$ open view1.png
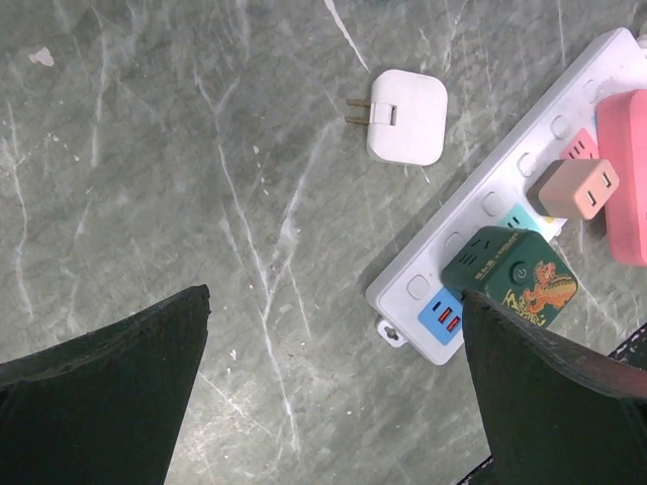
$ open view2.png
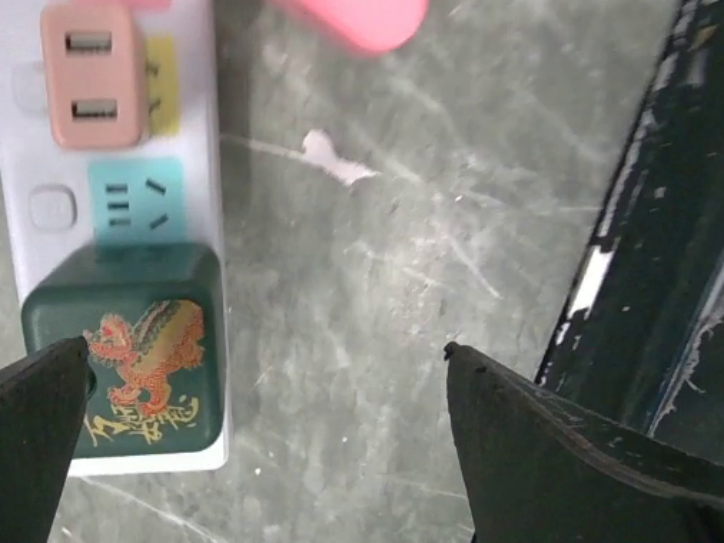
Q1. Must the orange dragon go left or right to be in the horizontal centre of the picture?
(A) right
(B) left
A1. A

